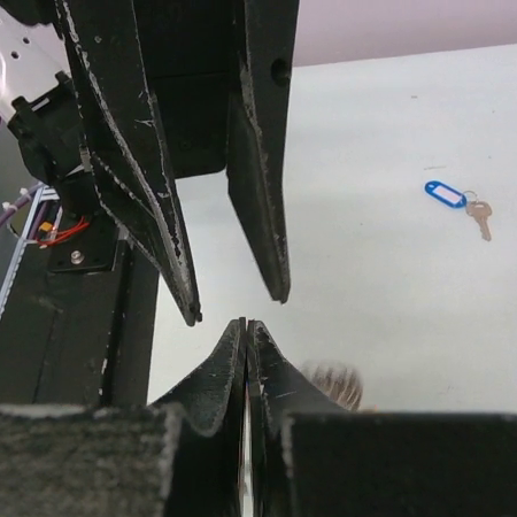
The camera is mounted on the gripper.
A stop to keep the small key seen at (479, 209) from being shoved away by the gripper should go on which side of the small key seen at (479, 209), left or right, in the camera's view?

right

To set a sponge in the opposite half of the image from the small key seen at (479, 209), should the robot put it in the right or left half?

left

